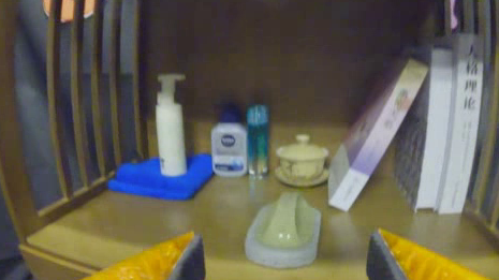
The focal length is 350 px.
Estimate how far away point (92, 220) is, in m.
0.376
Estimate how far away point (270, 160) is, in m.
0.606
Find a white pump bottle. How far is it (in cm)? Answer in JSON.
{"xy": [170, 122], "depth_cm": 52.9}
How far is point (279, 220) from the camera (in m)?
0.335
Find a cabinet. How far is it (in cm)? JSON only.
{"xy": [237, 54], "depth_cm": 58.1}
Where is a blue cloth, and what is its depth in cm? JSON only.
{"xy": [160, 186], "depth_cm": 48.0}
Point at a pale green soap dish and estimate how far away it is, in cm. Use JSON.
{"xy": [283, 230], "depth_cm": 32.8}
